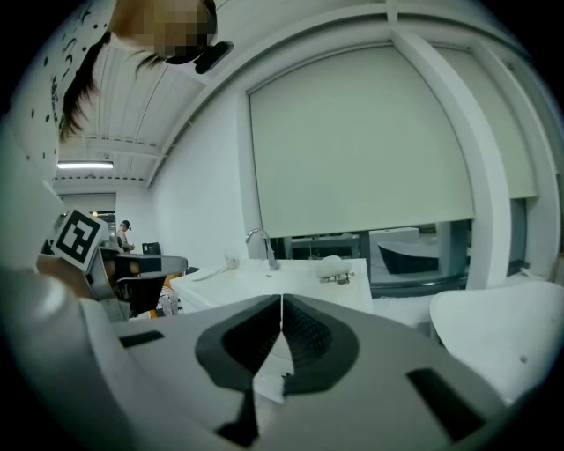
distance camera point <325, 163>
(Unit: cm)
84.4 centimeters or so.
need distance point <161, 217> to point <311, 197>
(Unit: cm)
About 299.0 centimeters.
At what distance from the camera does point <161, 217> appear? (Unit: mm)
Close to 2181 millimeters.
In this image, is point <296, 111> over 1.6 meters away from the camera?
No.
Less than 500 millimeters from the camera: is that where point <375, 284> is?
No.
